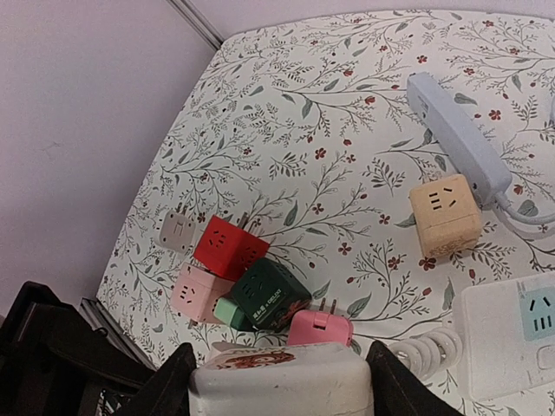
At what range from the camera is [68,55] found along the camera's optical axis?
1.427 ft

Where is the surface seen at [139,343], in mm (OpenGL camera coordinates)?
(-235, -230, -424)

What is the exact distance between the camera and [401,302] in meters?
0.268

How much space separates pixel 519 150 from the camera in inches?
9.91

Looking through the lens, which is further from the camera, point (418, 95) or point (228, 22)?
point (228, 22)

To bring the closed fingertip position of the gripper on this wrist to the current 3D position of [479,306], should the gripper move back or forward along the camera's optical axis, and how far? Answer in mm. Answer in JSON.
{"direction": "forward", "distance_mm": 59}

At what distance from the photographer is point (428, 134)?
0.318 metres

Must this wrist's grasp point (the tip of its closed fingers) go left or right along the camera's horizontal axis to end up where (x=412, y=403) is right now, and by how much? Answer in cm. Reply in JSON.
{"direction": "right", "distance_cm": 3.1}

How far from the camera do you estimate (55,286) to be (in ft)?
1.667

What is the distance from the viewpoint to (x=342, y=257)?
1.046 ft

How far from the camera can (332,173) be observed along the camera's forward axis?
36.6cm

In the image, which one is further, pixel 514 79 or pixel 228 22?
pixel 228 22

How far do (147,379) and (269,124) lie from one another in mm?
415

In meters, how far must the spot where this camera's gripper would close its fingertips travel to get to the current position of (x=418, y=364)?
0.079

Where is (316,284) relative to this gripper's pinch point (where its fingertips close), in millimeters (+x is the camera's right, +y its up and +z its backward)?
(41, -34, -228)

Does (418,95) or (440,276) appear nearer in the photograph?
(440,276)

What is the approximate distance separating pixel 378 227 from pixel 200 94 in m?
0.495

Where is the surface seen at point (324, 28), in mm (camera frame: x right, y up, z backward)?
(89, 344, -496)

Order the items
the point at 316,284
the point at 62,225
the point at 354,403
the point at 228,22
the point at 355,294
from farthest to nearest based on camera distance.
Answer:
the point at 228,22
the point at 62,225
the point at 316,284
the point at 355,294
the point at 354,403

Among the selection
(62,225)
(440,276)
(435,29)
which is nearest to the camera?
(440,276)

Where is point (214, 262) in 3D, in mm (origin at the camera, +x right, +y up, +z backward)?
(-73, -63, -328)

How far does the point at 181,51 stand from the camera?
0.645 meters

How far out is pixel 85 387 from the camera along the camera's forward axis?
104mm

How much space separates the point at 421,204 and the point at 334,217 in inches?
4.69

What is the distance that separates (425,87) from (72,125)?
2.027 ft

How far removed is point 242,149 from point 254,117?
0.209 feet

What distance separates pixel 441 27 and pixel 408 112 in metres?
0.190
